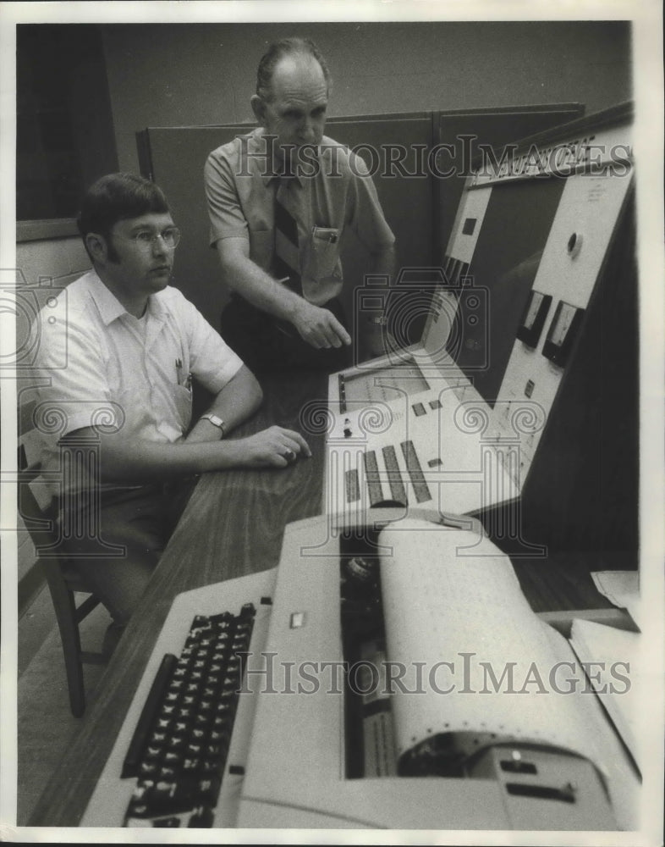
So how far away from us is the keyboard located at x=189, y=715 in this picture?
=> Roughly 814 millimetres from the viewpoint.
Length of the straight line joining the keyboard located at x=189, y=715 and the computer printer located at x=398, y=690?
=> I'd say 201 millimetres.
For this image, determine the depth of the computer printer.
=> The computer printer sits about 757 millimetres away.
